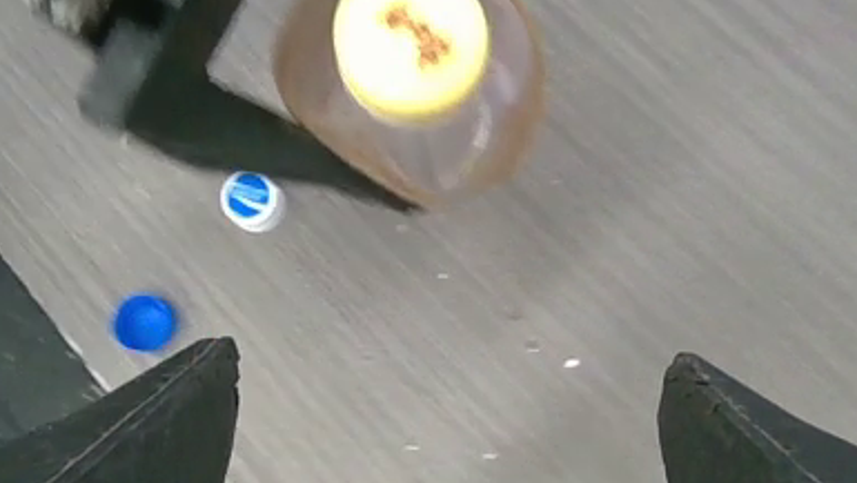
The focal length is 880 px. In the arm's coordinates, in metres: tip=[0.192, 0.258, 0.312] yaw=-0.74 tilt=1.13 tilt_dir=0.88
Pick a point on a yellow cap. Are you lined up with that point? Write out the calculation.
Yellow cap: pixel (408, 21)
Where the gripper would land if it went straight down: (510, 445)
Offset right in the picture ≈ -0.008 m
Offset up in the picture ≈ 0.065 m
Picture right, in the arm's axes = (cos(yaw), sin(yaw)) = (cos(-0.74), sin(-0.74)) = (0.738, -0.674)
Picture up, in the arm's axes = (-sin(yaw), cos(yaw)) = (0.674, 0.738)
Move = offset right * picture right + offset up * picture up = -0.008 * (0.738, -0.674) + 0.065 * (0.674, 0.738) = (0.038, 0.053) m
Target = tip + move = (0.192, 0.258) + (0.038, 0.053) = (0.230, 0.311) m
Length of the move = sqrt(0.038^2 + 0.053^2) = 0.065 m
Lined up (within 0.02 m)? 0.065 >= 0.02, so no
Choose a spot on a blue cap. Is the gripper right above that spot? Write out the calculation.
Blue cap: pixel (148, 321)
Where the gripper would land if it went straight down: (510, 445)
Offset right in the picture ≈ -0.190 m
Offset up in the picture ≈ 0.063 m
Picture right, in the arm's axes = (cos(yaw), sin(yaw)) = (cos(-0.74), sin(-0.74)) = (0.738, -0.674)
Picture up, in the arm's axes = (-sin(yaw), cos(yaw)) = (0.674, 0.738)
Move = offset right * picture right + offset up * picture up = -0.190 * (0.738, -0.674) + 0.063 * (0.674, 0.738) = (-0.098, 0.175) m
Target = tip + move = (0.192, 0.258) + (-0.098, 0.175) = (0.094, 0.433) m
Length of the move = sqrt((-0.098)^2 + 0.175^2) = 0.201 m
Lined up (within 0.02 m)? 0.201 >= 0.02, so no
